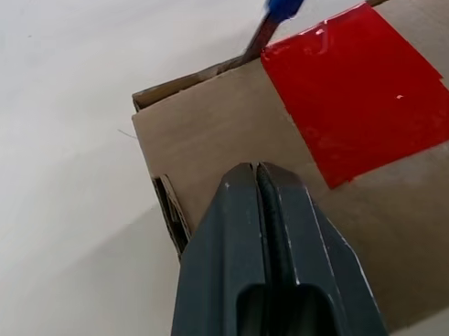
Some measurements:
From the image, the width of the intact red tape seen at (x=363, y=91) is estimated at 4.5 centimeters.
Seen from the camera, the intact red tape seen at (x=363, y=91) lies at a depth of 10.9 centimeters.
